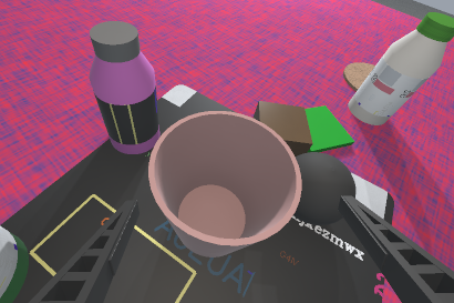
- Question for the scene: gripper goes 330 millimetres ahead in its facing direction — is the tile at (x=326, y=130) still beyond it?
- no
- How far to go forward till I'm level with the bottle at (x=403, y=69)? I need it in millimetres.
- 154 millimetres
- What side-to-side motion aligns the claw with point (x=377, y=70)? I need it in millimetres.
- right: 167 millimetres
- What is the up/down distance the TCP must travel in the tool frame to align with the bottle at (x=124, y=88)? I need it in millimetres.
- up: 38 millimetres
